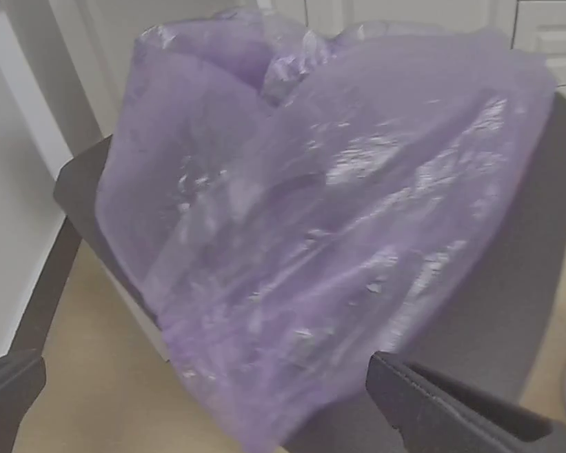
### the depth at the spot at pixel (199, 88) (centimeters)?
Approximately 15.3 cm.

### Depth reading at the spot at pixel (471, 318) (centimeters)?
Approximately 15.2 cm.

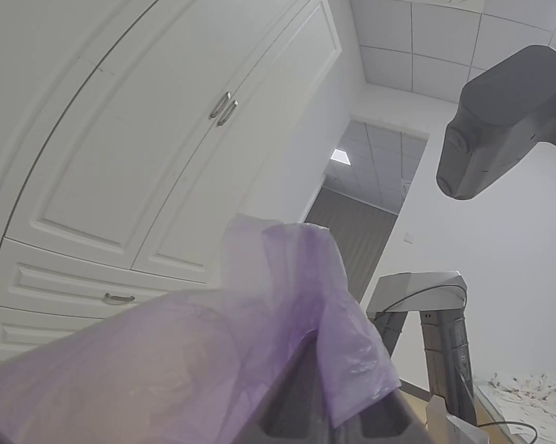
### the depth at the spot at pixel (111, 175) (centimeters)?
Approximately 67.7 cm.

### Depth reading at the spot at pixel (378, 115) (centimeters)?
Approximately 279.4 cm.

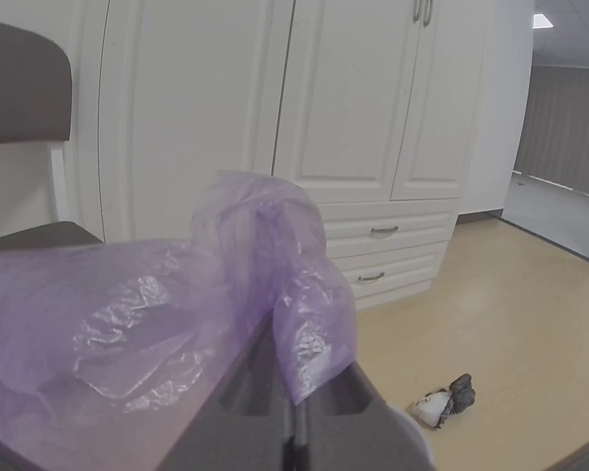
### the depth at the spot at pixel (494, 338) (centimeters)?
Approximately 90.5 cm.

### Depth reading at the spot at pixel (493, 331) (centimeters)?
Approximately 93.9 cm.

